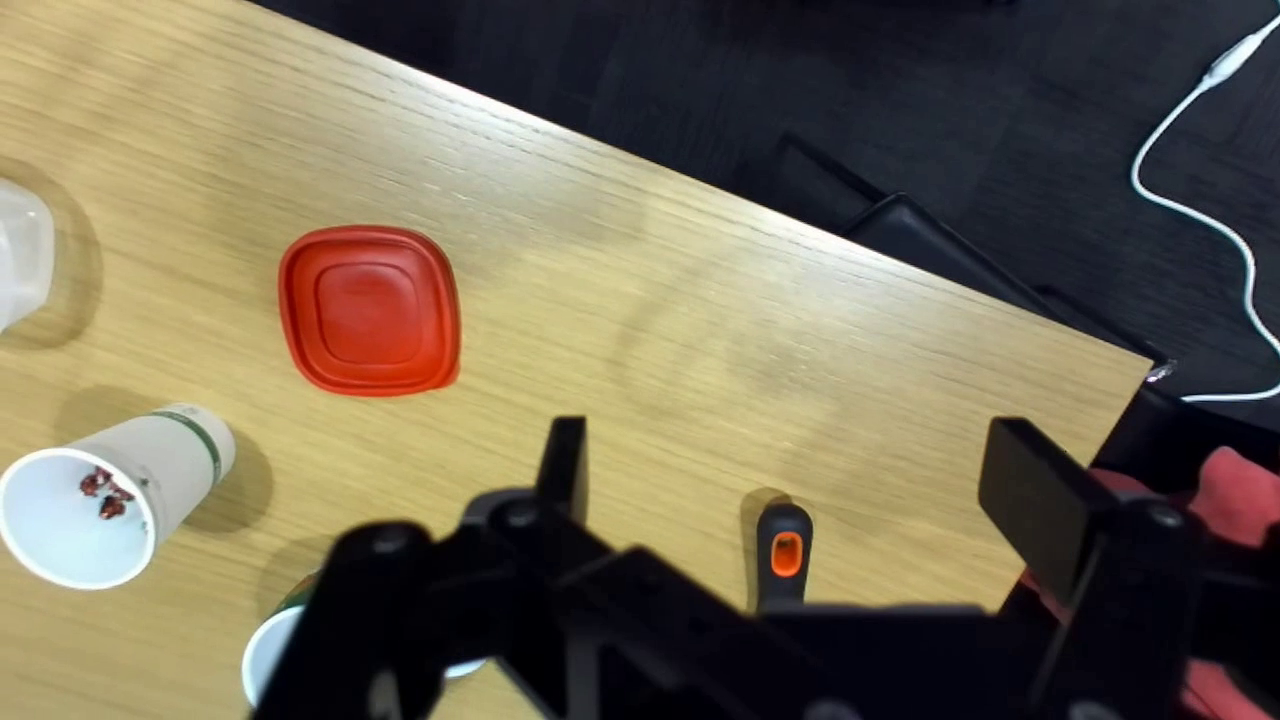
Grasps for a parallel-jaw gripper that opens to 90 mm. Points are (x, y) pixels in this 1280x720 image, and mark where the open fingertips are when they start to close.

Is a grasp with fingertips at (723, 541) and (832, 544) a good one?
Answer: Yes

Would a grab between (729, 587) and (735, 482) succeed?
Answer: No

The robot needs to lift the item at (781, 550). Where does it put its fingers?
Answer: [[738, 538], [818, 537]]

